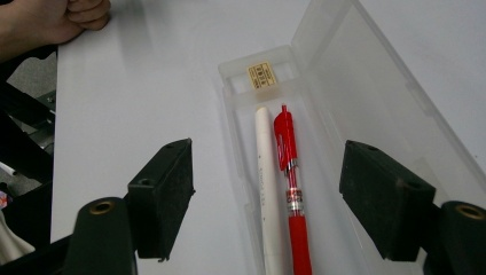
| the small yellowish eraser at [261, 75] depth value | 0.23 m |
| the small yellowish eraser at [261, 75] width | 0.02 m |
| sensor-to-white pen at [267, 189] distance | 0.18 m |
| camera range to the red pen at [292, 194] | 0.18 m |
